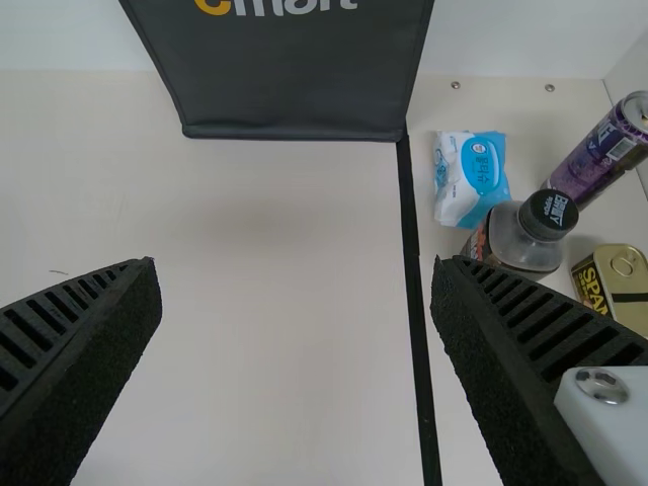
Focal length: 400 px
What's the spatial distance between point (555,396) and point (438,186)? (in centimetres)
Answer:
45.7 centimetres
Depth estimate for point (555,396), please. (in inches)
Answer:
2.6 inches
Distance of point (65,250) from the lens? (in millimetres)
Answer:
472 millimetres
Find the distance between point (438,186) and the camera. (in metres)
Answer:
0.499 metres
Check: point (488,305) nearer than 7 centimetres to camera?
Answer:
No
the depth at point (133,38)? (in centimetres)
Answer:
55.7 centimetres
